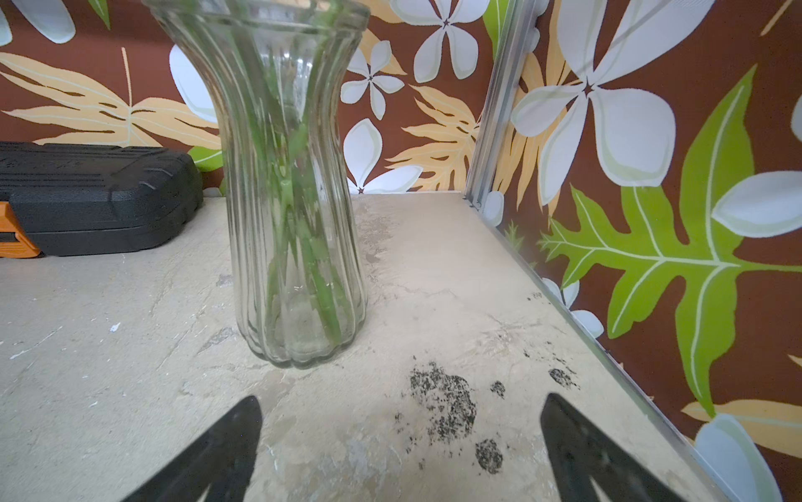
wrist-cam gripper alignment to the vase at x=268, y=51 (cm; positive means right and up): -5.4, 10.4
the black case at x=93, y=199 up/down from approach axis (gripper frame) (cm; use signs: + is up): 0.9
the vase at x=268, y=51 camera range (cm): 11.5
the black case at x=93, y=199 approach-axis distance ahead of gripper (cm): 19.2
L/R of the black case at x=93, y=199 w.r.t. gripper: left
